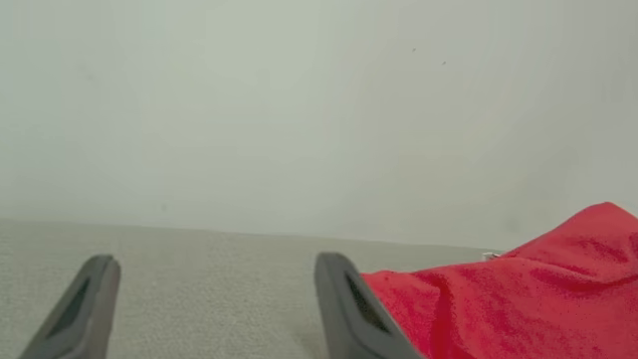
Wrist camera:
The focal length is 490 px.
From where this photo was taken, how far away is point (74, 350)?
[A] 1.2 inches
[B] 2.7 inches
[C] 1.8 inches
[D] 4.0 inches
B
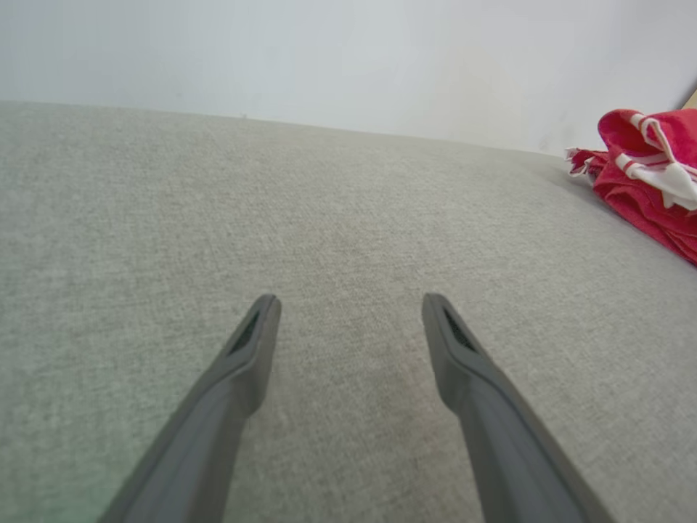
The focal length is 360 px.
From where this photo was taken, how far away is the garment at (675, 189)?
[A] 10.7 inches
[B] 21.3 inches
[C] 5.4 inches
A
